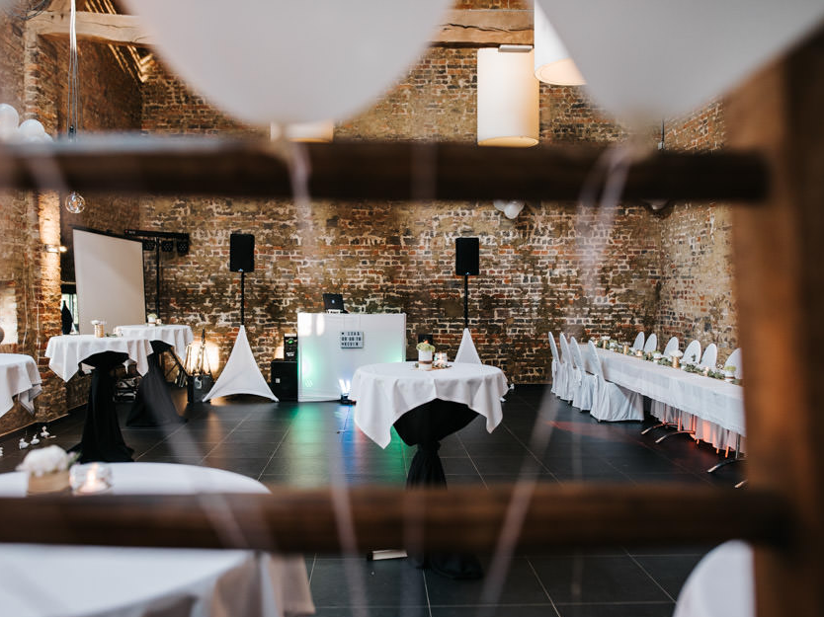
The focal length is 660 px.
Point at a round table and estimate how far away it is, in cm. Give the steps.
Location: (427, 424)
Edge pixels: (415, 362), (458, 578)
Size in pixels = √((458 - 415)² + (578 - 362)²) = 220 px
Actual size ≈ 130.4 cm
Distance = focal length × actual size / size in pixels = 660 × 130.4 / 220 = 391.2 cm
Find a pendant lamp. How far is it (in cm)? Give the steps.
Location: (508, 97)
Edge pixels: (505, 45), (510, 145)
Size in pixels = √((510 - 505)² + (145 - 45)²) = 100 px
Actual size ≈ 60.9 cm
Distance = focal length × actual size / size in pixels = 660 × 60.9 / 100 = 401.9 cm
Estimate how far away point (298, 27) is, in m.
1.342
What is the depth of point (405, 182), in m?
1.389
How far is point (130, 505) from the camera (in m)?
1.379
